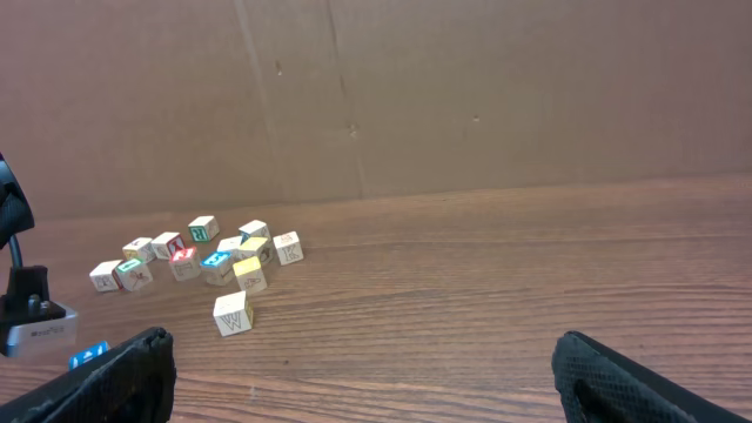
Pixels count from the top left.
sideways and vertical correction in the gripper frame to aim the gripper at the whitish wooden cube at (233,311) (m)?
0.141 m left; 0.179 m down
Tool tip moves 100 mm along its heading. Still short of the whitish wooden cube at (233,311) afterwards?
yep
